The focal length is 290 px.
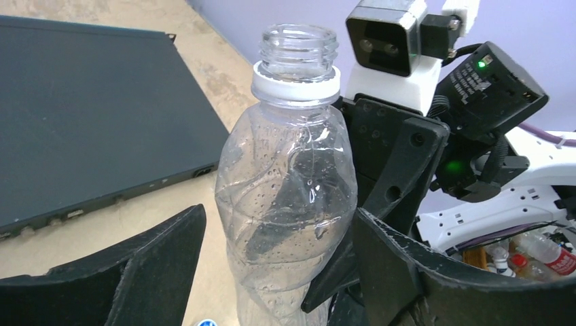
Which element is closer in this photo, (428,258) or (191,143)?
(428,258)

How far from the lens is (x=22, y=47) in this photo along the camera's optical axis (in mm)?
380

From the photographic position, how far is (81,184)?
337mm

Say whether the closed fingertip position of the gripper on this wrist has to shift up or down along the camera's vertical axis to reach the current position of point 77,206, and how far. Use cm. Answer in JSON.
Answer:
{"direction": "down", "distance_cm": 2.3}

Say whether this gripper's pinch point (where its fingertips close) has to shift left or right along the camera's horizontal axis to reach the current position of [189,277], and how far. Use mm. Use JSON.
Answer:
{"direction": "left", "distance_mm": 36}

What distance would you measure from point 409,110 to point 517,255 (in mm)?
878

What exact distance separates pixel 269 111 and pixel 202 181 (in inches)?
15.83

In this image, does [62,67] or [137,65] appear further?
[137,65]

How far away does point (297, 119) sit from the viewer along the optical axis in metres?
0.113

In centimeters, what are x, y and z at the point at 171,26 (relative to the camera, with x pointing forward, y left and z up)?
(64.7, 26.7, 30.5)

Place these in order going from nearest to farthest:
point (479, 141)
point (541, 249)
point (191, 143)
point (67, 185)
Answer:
point (479, 141) < point (67, 185) < point (191, 143) < point (541, 249)

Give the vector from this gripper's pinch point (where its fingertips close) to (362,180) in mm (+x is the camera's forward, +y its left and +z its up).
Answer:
(56, -56, 13)

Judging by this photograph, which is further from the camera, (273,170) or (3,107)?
(3,107)

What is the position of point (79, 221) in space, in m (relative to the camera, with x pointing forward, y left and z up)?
(0.354, 0.258, -0.070)

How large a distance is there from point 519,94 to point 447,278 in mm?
196

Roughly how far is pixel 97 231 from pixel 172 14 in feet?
1.749

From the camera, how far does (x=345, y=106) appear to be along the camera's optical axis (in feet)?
0.676

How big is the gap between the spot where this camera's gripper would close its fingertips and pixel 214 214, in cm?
34.6

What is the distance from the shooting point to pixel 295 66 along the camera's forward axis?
0.336ft

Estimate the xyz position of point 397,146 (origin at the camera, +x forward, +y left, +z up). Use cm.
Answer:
(17.0, -6.2, 1.0)

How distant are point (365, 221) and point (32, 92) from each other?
0.439m

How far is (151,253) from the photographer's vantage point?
90mm

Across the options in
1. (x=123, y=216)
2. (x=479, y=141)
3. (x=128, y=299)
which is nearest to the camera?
(x=128, y=299)

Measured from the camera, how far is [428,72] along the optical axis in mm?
178

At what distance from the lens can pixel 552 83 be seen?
1.820ft

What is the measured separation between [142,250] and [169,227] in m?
0.022

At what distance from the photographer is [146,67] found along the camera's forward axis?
1.594 ft
